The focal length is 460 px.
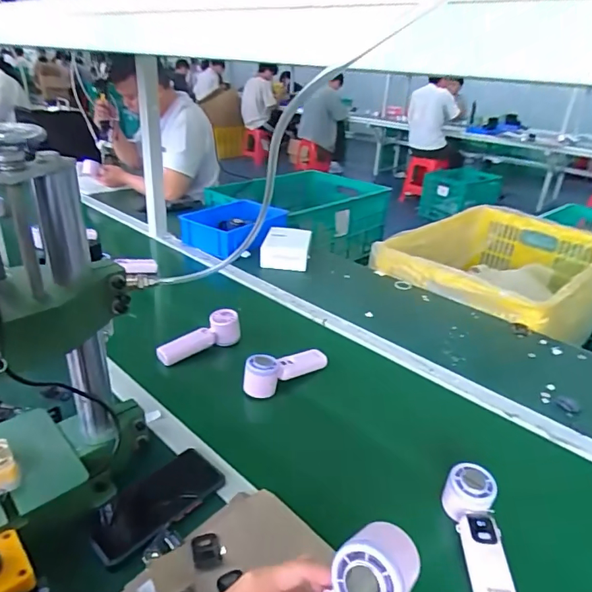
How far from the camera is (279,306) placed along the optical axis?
1.075 meters

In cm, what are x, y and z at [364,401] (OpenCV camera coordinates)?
(11.6, 18.0, 77.7)

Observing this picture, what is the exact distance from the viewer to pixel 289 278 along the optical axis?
3.972 ft

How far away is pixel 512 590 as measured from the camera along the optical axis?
0.475 metres

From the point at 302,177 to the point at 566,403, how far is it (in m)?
1.513

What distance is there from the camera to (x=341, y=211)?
1648 millimetres

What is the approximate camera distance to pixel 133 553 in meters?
0.506

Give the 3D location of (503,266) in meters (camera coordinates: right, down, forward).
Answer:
(0.753, -0.106, 1.653)

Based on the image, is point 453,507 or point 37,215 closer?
point 37,215

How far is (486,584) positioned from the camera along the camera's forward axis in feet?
1.583

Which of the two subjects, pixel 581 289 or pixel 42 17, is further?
pixel 581 289

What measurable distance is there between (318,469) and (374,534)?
1.318ft

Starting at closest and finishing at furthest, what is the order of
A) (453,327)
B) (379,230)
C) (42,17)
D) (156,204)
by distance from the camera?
(42,17), (453,327), (156,204), (379,230)

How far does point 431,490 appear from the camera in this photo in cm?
67.9

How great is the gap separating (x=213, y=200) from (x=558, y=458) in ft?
4.288

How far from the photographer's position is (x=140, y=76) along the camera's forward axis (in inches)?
59.85

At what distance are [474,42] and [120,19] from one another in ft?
1.130

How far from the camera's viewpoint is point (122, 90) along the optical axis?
1.650 metres

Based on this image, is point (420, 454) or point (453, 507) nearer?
point (453, 507)

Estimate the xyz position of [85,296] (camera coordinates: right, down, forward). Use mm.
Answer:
(-244, 1, 528)

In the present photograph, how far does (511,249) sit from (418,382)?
100.8 cm

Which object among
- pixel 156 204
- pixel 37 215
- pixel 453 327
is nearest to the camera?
pixel 37 215

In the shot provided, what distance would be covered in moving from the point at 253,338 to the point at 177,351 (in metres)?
0.154
